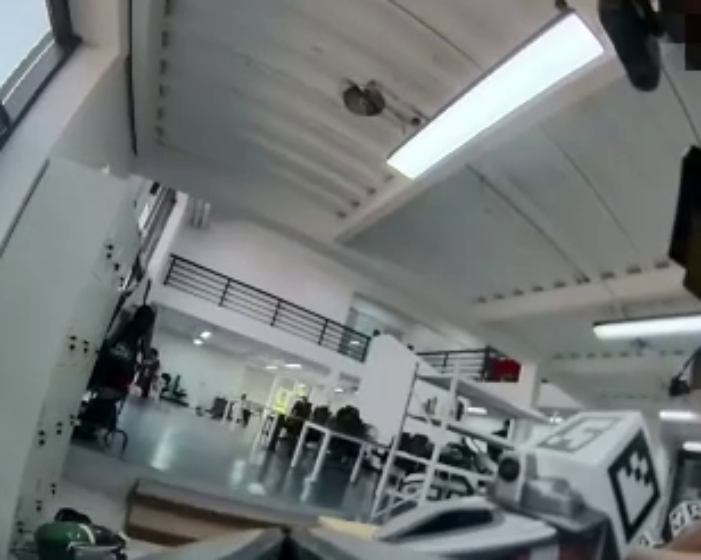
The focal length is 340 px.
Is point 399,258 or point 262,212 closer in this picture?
point 262,212

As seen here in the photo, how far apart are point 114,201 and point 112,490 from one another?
2136mm

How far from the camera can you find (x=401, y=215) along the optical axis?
300.1 cm

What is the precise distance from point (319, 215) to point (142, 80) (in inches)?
72.21

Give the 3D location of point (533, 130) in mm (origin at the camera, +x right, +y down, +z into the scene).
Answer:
(1051, -874, 1929)

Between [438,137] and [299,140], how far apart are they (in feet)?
3.69

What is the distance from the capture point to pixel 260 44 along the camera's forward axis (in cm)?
182.7

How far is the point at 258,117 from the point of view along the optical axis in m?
2.35

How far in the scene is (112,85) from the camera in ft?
5.41

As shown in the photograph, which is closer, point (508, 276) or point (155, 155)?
point (155, 155)

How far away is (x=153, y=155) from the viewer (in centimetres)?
271.9

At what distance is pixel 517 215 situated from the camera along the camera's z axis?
2611mm

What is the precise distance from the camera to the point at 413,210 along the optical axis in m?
2.92

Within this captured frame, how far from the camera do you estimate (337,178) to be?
2.82 metres

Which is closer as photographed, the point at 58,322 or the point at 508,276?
the point at 58,322

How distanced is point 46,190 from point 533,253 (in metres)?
3.40

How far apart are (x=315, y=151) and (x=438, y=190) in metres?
0.94

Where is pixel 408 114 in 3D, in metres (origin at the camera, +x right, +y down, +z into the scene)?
(0.366, -1.003, 2.108)

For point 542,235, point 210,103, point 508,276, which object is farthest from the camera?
point 508,276

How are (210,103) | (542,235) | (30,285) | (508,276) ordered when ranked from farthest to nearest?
(508,276)
(542,235)
(210,103)
(30,285)

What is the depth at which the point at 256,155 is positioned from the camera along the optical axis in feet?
8.98

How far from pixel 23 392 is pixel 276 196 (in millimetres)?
2540

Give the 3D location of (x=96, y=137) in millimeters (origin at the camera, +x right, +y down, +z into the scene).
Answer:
(-1439, -934, 1705)
